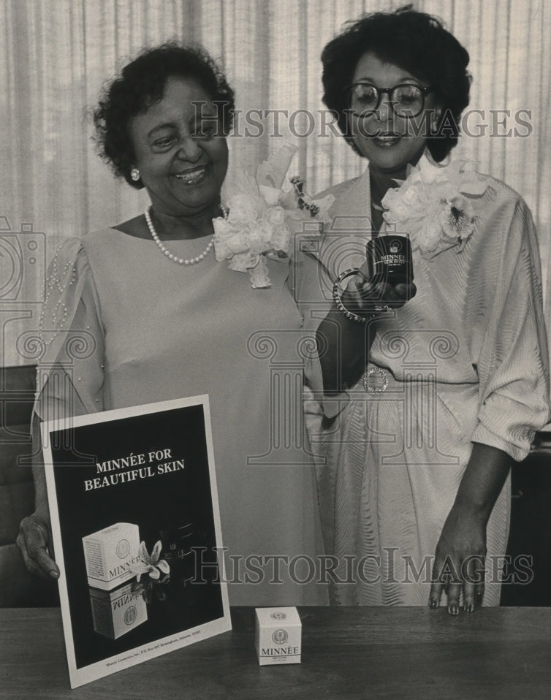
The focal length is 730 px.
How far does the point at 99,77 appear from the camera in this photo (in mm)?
1353

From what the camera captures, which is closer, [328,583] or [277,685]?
[277,685]

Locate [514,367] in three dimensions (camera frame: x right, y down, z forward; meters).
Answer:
(0.44, 0.03, 1.34)

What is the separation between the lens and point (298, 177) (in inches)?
53.5

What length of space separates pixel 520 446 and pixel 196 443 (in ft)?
2.11

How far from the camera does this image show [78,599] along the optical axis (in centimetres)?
93

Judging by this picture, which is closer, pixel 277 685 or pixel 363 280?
pixel 277 685

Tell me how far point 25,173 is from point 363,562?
3.30 ft

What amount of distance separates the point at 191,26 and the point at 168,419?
0.77 meters

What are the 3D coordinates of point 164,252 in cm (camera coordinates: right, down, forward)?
(-21, -18, 137)

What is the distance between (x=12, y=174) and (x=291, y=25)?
1.96 ft

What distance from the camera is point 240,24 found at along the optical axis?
1357 millimetres

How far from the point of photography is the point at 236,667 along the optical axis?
952 millimetres

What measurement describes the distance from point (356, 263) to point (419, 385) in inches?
10.4

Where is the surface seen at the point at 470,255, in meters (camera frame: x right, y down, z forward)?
(0.36, -0.17, 1.34)

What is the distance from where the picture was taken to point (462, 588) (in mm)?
1226

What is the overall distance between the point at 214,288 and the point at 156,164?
0.82ft

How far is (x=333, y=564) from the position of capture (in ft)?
4.83

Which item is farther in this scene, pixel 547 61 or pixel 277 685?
pixel 547 61

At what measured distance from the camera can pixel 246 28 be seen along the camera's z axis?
1.36 metres

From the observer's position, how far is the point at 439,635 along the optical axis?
103cm
